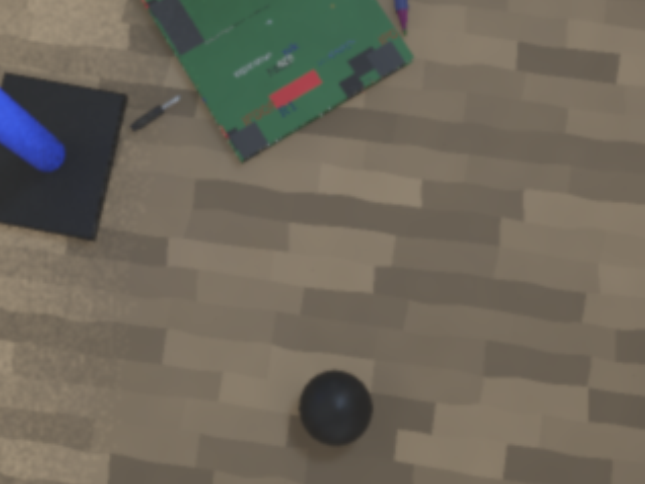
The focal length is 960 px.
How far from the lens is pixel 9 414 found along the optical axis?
77.0cm

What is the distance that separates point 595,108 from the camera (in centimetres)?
81.1

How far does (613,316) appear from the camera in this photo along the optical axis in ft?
2.601

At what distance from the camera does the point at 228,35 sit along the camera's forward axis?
79.4 cm

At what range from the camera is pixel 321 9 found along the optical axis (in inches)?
31.47

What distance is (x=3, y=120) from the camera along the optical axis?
621mm

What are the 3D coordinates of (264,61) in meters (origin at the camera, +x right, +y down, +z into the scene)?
(-0.048, -0.150, 0.793)

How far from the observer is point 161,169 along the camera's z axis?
0.795 m

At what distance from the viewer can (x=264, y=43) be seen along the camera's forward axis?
0.795 metres

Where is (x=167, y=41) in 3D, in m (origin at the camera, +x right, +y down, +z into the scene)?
(-0.131, -0.170, 0.801)

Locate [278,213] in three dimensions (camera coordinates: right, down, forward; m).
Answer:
(-0.036, -0.023, 0.794)

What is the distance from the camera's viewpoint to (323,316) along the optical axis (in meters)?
0.786
